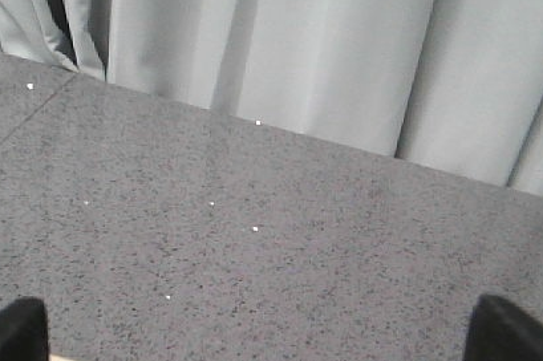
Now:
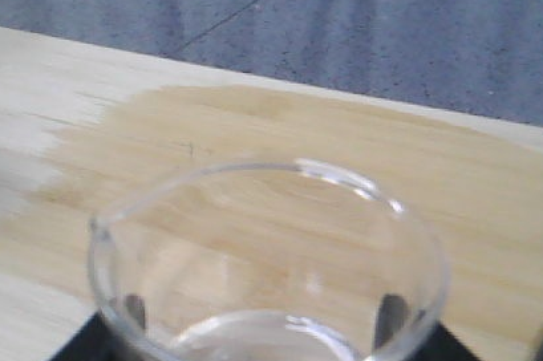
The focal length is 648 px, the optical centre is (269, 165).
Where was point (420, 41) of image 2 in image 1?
[110, 238]
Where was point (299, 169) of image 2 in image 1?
out of view
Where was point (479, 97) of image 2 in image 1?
[141, 316]
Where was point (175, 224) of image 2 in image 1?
out of view
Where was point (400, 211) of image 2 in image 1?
out of view
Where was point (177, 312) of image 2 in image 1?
out of view
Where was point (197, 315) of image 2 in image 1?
out of view
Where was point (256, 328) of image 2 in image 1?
out of view
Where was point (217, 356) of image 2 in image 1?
out of view
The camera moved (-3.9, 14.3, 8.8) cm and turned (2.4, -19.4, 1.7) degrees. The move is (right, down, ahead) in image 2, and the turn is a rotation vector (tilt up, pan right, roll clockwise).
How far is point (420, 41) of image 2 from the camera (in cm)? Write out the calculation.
In image 1: (110, 238)
Lens distortion: small
Without the rotation = (110, 238) rotated by (-2.4, 19.4, -1.7) degrees = (335, 265)
Shift in y = 265 - 41 = 224 px
Pixels from centre = 265 - 165 = 100 px
Depth = (focal length · move down - pixels from centre · move ahead) / shift = (648 · 14.3 - 100 · 8.8) / 224 = (9266.4 - 880) / 224 = 8386.4 / 224 = 37.4 cm
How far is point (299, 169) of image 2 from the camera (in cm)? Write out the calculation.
In image 1: out of view, so can't triangulate
Depth by eye ≈ 21.4 cm
